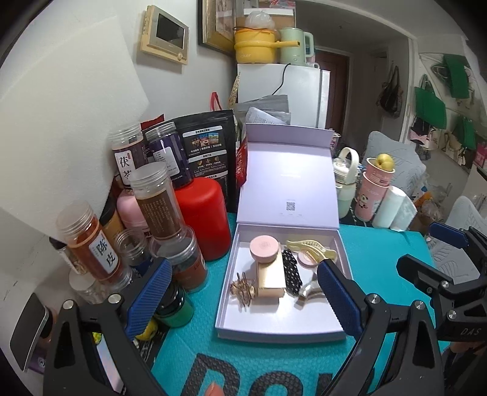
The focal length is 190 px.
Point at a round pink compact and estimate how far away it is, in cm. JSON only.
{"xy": [264, 246], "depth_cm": 31.4}
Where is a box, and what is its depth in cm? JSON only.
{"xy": [288, 194], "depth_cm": 40.5}
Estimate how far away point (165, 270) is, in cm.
10.3
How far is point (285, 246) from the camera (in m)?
0.41
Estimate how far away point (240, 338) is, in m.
0.24
